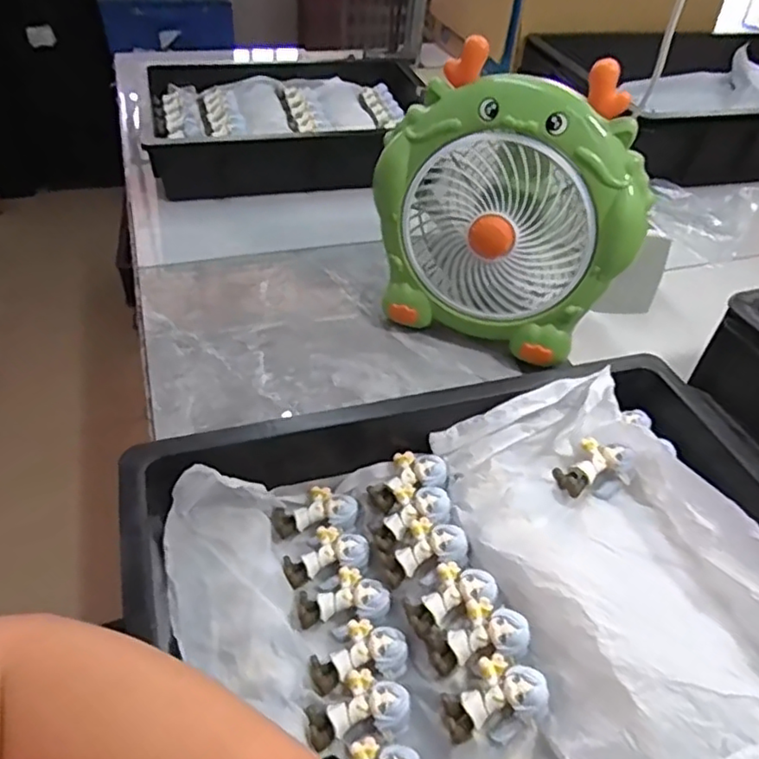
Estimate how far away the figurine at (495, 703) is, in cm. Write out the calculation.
Edges: (441, 697), (549, 697)
Physical span: about 6.3 cm
Span in pixels = 549 - 441 = 108 px
Focal length: about 620 px
Distance from the camera = focal length * physical span / span in pixels = 620 * 6.3 / 108 = 36.2 cm
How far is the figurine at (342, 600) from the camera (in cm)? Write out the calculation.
Edges: (295, 605), (389, 592)
Physical span: about 6.6 cm
Span in pixels = sqrt((389 - 295)^2 + (605 - 592)^2) = 95 px
Distance from the camera = focal length * physical span / span in pixels = 620 * 6.6 / 95 = 43.1 cm
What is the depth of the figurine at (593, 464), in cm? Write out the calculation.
Edges: (552, 469), (622, 469)
Physical span: about 5.3 cm
Span in pixels = 622 - 552 = 70 px
Distance from the camera = focal length * physical span / span in pixels = 620 * 5.3 / 70 = 46.9 cm
